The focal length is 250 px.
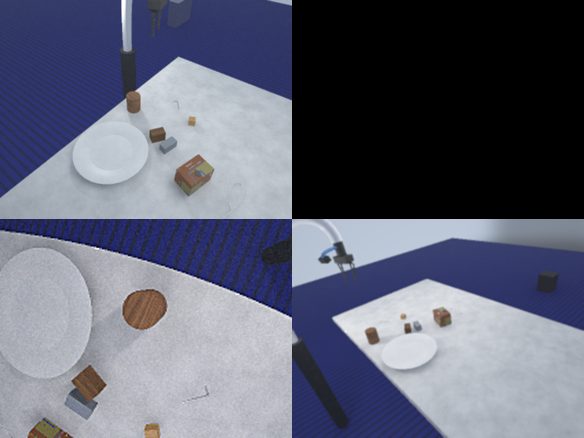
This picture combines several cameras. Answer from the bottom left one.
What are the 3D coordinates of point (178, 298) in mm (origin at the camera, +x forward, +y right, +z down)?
(429, 55, -54)

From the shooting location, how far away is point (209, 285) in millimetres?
414

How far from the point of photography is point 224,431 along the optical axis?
456mm

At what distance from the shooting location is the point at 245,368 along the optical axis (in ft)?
1.40

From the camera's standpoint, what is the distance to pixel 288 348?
1.318 ft

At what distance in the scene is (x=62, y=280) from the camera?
1.497 ft

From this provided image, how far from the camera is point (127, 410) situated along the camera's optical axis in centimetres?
48.9

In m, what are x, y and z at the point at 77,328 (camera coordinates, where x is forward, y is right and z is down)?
(0.464, -0.131, -0.003)

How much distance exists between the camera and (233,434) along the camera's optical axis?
1.486 ft

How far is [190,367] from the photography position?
44.6 centimetres

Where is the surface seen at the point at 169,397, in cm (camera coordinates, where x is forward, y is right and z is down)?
(46.5, 4.6, 13.4)

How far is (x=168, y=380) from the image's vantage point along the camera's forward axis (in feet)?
1.51
